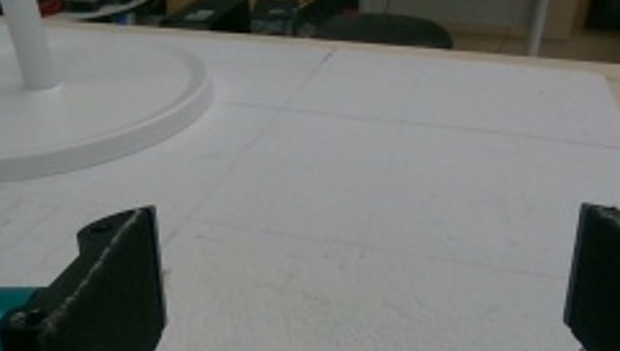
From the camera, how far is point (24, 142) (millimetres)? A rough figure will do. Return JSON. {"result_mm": 276}
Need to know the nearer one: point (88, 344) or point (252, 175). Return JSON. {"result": "point (88, 344)"}
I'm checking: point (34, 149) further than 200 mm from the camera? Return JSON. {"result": true}
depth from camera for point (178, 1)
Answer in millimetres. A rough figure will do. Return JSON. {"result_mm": 2843}
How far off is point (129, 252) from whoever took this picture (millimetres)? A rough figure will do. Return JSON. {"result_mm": 87}
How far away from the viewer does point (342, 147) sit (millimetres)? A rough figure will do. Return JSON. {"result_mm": 296}
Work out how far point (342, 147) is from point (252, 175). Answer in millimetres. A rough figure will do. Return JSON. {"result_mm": 54}
